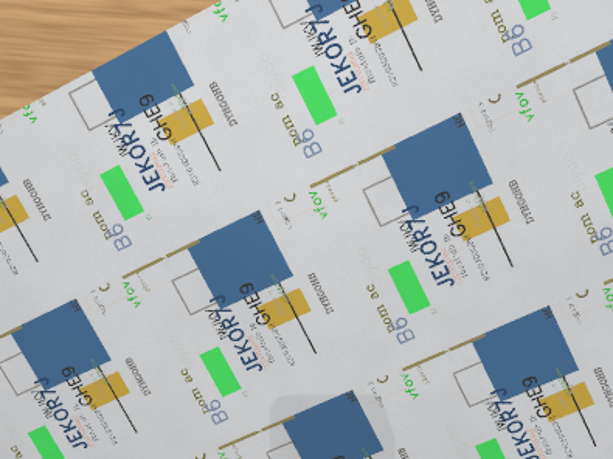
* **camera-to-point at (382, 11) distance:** 18.3 centimetres.
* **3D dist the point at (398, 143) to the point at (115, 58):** 8.5 centimetres.
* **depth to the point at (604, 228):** 20.1 centimetres.
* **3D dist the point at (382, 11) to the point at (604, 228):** 9.0 centimetres.
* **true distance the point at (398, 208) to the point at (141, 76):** 8.4 centimetres.
